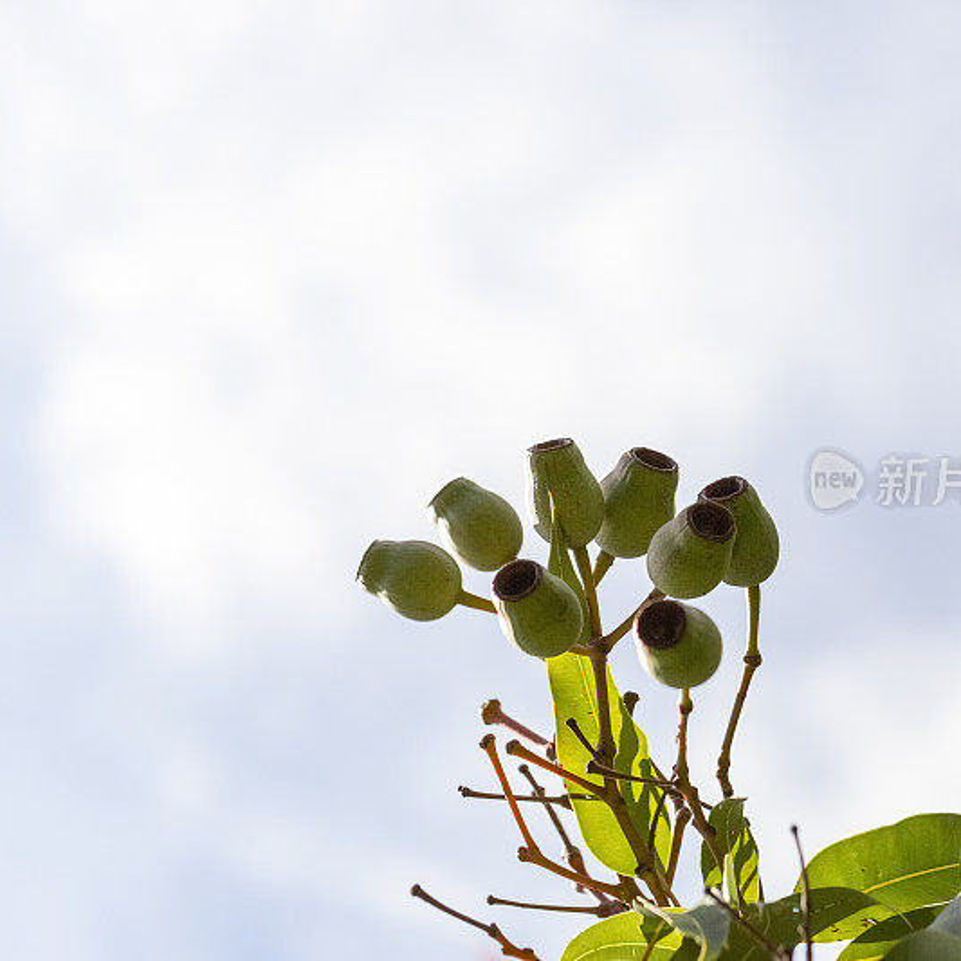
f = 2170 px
<question>Find the distance between the brown branch at (743, 689) and the camera. In mm, please. Return JSON.</question>
<answer>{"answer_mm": 503}</answer>
<question>Camera distance of the cluster of gum nut at (581, 521) in mm? Return JSON.</question>
<answer>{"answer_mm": 513}</answer>
<question>Distance of the cluster of gum nut at (581, 521) relative to the green gum nut at (637, 502) in mm? Return JSON.</question>
<answer>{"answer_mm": 15}</answer>
<question>Estimate the distance from the camera to the green gum nut at (637, 502). In mm, please. Return JSON.</question>
<answer>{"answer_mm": 517}</answer>
<question>distance between the green leaf at (579, 756) and the brown branch at (743, 689) in mm? Return JSON.</question>
<answer>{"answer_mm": 43}</answer>
<question>what is distance of the green leaf at (579, 756) to the camera
In mm, please. Return JSON.</question>
<answer>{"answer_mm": 514}</answer>
<question>distance from pixel (399, 574) to pixel (588, 500) in mm? Return JSON.</question>
<answer>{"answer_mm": 48}</answer>
<question>So how far away from us is pixel (621, 511) in this picture in mm? Return JSON.</question>
<answer>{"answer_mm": 518}</answer>
